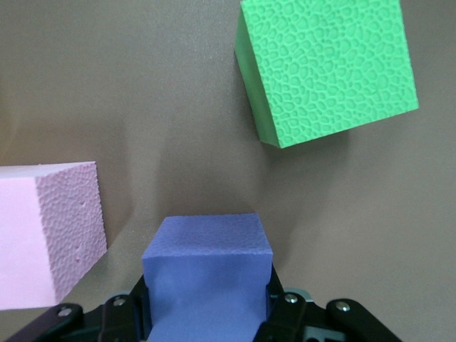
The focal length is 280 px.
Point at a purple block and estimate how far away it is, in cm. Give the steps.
Location: (206, 263)
Opposite edges: (144, 277), (269, 277)
Size in pixels = 269 - 144 = 125 px
Physical size ≈ 5.6 cm
Depth = focal length · physical size / size in pixels = 280 · 5.6 / 125 = 12.5 cm
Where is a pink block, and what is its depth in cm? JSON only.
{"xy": [53, 238], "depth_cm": 12.4}
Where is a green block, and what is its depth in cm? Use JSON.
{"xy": [325, 65], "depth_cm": 11.0}
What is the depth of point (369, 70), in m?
0.11
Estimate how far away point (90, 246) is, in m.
0.16
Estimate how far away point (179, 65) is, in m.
0.17
